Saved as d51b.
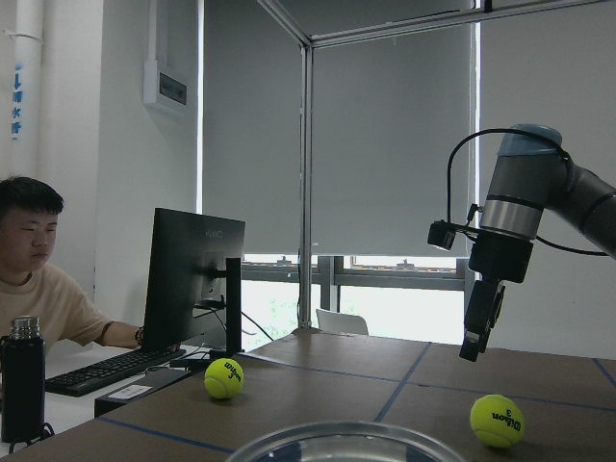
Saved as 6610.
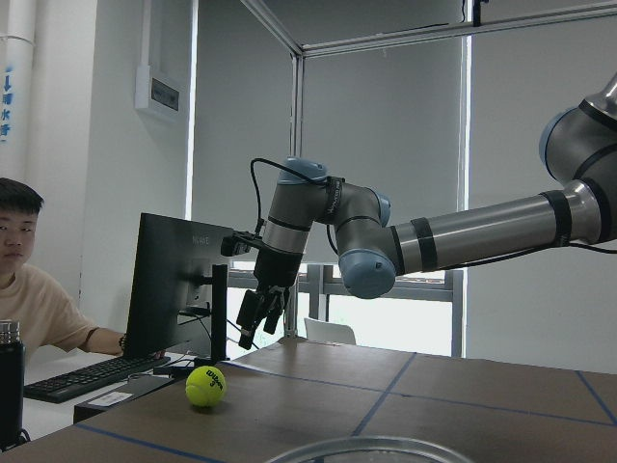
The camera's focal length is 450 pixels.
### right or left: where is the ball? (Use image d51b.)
right

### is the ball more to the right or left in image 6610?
left

